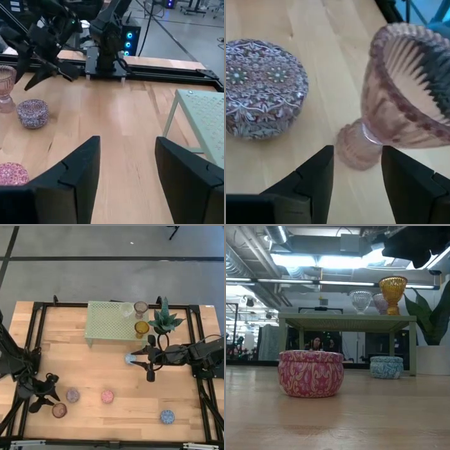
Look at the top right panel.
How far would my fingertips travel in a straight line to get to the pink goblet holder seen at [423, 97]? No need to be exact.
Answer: 5 centimeters
